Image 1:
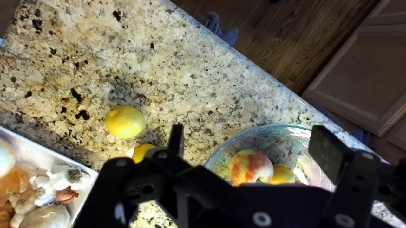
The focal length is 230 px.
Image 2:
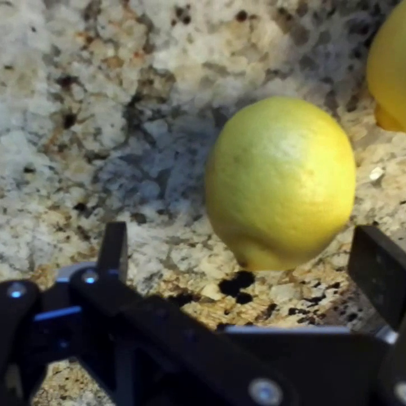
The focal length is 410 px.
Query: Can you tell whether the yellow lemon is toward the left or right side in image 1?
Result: Left.
